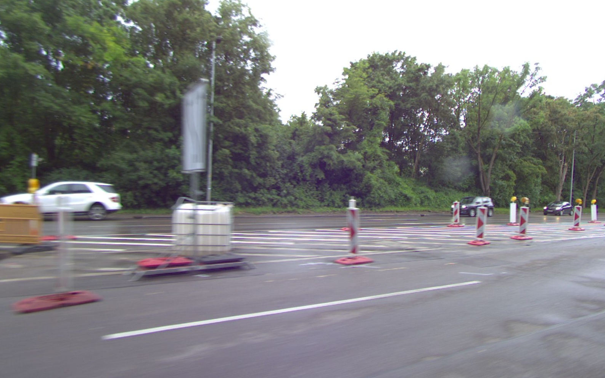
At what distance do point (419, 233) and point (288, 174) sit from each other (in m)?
15.7

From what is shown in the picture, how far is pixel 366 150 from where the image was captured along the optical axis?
3155 centimetres

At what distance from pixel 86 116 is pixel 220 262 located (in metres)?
17.9

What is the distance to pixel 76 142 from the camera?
23.5 metres

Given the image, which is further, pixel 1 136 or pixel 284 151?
pixel 284 151

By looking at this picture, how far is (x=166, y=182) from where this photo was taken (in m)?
26.1

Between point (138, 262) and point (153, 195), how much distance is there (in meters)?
17.0

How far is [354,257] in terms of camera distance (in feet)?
28.3

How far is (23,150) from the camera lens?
21.8 m

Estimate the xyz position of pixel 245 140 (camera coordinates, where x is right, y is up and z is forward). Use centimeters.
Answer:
(-377, 308, 2514)

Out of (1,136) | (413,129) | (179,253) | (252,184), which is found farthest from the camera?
(413,129)

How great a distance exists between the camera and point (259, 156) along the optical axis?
1013 inches

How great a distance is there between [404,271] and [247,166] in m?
21.3

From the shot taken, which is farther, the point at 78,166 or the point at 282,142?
the point at 282,142

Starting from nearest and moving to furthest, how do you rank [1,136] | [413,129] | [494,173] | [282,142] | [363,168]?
[1,136]
[282,142]
[363,168]
[413,129]
[494,173]

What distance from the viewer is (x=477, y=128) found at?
37.7m

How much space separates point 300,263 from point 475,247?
6281mm

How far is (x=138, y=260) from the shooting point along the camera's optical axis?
683cm

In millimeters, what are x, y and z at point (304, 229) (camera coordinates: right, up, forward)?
(98, -1507, 14551)

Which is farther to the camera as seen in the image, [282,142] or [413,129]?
[413,129]

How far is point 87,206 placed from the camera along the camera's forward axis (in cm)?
1770

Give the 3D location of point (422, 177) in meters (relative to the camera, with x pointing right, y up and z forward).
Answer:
(12.42, 1.14, 38.82)

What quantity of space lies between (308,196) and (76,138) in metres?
15.4
